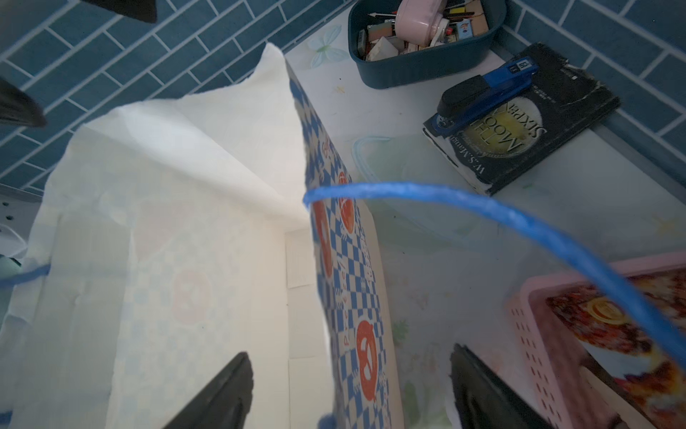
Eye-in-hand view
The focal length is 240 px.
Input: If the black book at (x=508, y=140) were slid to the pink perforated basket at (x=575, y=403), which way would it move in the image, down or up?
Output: Down.
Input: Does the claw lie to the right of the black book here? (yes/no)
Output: No.
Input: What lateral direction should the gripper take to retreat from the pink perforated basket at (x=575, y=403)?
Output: Left.
